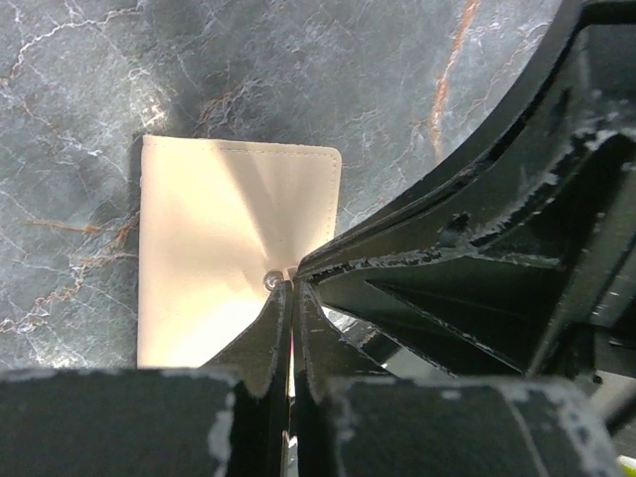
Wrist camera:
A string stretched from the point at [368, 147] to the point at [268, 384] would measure 14.3 cm.
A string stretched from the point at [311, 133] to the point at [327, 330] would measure 9.9 cm.
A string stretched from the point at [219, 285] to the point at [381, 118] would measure 10.1 cm.
